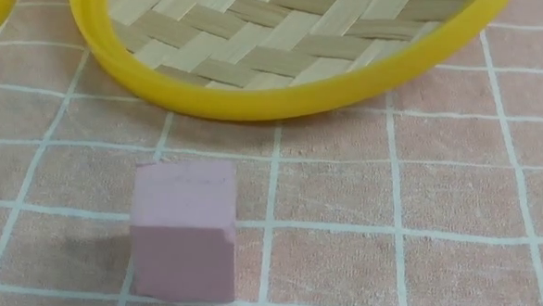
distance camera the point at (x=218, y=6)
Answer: 42.3 centimeters
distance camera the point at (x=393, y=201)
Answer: 32.9 centimeters
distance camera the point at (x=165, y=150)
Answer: 35.1 centimeters
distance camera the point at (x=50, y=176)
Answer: 33.6 centimeters
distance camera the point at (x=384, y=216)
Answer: 32.2 centimeters
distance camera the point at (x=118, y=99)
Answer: 38.0 centimeters
